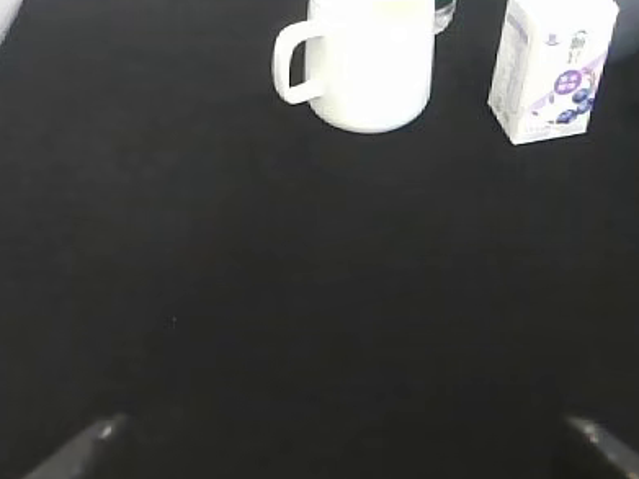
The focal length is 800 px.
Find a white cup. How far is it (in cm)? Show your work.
Pixel: (365, 35)
Endpoints: (276, 38), (432, 51)
Size in the image = √((432 - 276)² + (51 - 38)²) = 157 px
Physical size ≈ 10.4 cm
Distance from the camera = focal length × physical size / size in the image = 800 × 10.4 / 157 = 53.0 cm
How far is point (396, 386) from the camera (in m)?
0.414
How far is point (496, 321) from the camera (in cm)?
44.5
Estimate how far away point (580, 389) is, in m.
0.416
